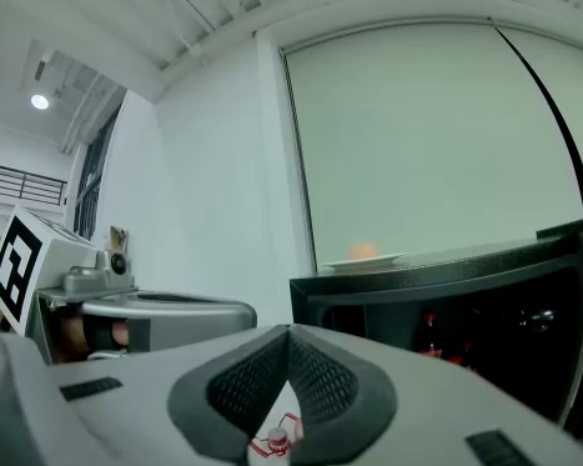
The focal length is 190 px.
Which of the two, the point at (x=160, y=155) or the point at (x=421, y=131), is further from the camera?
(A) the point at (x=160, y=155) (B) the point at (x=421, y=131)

(A) the point at (x=160, y=155)

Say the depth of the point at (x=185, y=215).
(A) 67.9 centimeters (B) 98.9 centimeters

(B) 98.9 centimeters

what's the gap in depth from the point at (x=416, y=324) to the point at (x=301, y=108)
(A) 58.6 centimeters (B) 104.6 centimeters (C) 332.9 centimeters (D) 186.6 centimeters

(A) 58.6 centimeters

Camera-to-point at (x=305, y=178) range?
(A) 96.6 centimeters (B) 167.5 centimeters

(A) 96.6 centimeters

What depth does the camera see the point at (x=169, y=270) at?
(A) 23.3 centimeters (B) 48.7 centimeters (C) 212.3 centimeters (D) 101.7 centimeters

(D) 101.7 centimeters

